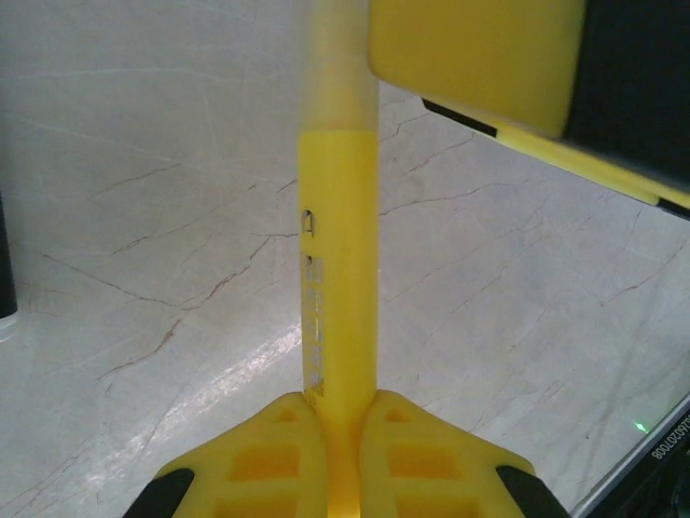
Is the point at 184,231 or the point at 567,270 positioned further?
the point at 567,270

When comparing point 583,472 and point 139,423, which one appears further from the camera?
point 583,472

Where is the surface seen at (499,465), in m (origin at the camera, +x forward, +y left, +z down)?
(0.062, -0.024, 0.030)

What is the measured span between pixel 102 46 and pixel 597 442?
315 millimetres

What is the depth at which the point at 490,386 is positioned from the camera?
204 millimetres

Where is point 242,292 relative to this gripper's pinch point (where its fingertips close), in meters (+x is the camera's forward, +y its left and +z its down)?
(0.049, 0.033, -0.024)

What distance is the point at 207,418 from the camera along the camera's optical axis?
5.76 inches

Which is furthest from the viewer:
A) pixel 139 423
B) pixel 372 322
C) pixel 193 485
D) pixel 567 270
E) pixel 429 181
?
pixel 567 270

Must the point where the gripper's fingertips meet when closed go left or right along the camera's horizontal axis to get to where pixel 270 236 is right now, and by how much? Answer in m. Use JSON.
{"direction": "left", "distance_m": 0.024}

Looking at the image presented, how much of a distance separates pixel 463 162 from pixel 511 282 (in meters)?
0.063

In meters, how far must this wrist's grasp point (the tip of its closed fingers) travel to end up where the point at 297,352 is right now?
0.065

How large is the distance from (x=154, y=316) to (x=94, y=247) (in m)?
0.027

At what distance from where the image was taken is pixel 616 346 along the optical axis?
0.243 meters

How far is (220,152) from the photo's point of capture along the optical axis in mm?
129

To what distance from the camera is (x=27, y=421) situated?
12.3 cm

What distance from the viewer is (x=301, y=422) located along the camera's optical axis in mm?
77

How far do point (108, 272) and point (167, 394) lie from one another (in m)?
0.045

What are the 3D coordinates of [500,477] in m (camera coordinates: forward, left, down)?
(0.059, -0.023, 0.031)

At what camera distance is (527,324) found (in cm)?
20.6

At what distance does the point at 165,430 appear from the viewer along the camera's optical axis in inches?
5.55

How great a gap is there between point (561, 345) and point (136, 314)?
20.3 cm

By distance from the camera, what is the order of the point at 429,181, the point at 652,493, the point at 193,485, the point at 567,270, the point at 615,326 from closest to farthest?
the point at 193,485
the point at 429,181
the point at 567,270
the point at 615,326
the point at 652,493

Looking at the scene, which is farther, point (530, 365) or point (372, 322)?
point (530, 365)

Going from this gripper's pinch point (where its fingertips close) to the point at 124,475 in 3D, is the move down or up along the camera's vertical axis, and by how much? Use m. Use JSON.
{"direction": "down", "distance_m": 0.036}

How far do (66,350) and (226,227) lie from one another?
59 millimetres

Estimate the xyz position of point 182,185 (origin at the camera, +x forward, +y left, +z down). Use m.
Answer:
(0.127, 0.047, -0.023)

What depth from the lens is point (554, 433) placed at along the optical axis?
0.775 ft
